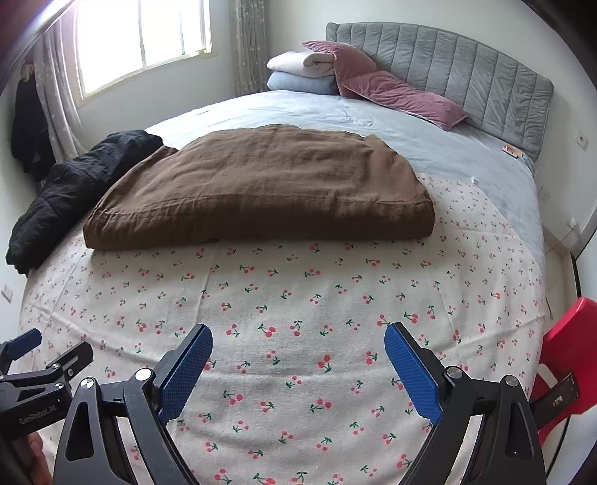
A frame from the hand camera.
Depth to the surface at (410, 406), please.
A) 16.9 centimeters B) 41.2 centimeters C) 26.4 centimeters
A)

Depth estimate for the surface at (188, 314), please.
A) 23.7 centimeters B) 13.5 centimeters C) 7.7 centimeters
A)

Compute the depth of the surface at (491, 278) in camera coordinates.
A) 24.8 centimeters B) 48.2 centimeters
A)

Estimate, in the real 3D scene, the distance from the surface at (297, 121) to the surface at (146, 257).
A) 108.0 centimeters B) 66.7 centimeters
B)

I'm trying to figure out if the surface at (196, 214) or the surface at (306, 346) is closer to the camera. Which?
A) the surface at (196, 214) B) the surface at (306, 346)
B)

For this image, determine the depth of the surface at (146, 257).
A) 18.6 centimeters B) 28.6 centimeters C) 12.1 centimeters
B)

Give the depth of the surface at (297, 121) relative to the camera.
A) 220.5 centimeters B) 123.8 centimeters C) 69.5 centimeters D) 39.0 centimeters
C)

